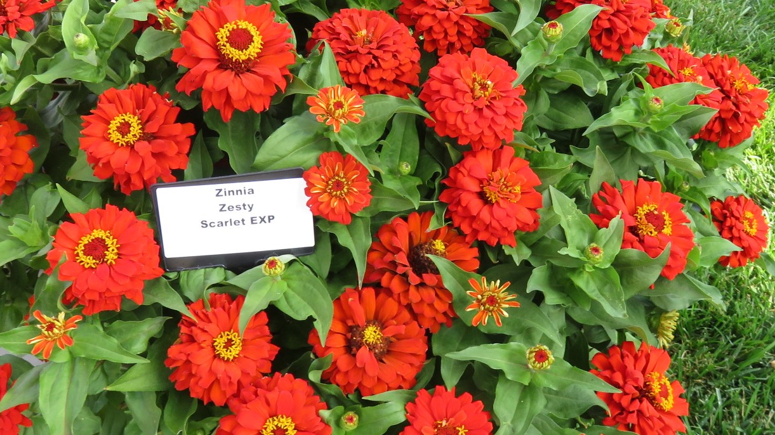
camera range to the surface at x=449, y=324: 35 inches
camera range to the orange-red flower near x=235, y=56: 32 inches
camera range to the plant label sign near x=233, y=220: 34 inches
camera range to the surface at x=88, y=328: 32 inches
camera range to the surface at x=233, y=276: 34 inches
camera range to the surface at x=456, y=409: 32 inches
